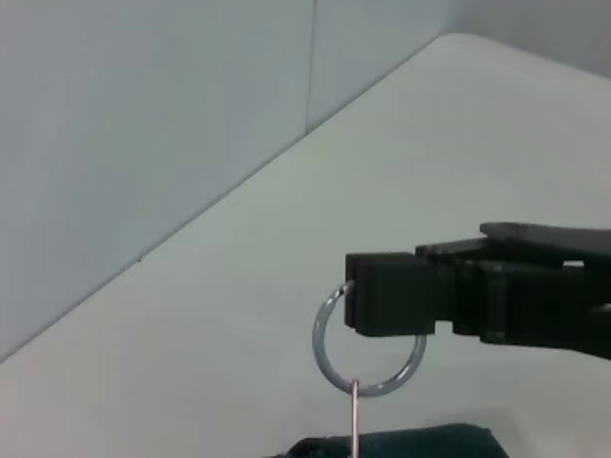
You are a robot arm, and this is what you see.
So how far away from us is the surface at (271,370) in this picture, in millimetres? About 519mm
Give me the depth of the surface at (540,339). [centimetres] About 24.7cm
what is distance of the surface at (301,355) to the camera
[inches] About 20.8in
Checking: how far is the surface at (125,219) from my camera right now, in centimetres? About 54.6cm
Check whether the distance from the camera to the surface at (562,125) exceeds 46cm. Yes
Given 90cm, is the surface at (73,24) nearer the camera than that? Yes
